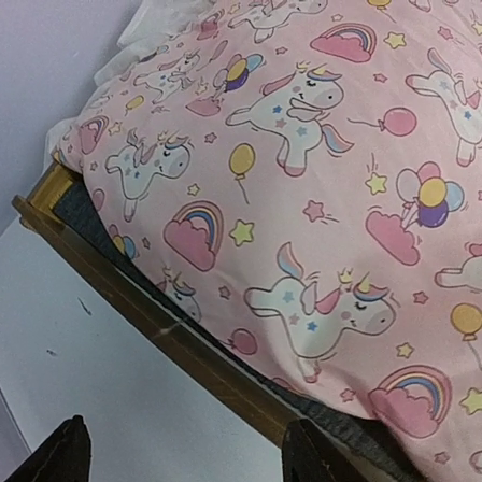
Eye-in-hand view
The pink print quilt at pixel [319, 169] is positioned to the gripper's right.
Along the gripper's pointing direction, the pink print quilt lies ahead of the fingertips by 3.6 inches.
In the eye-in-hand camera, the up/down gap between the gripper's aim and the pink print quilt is 2.2 inches up.
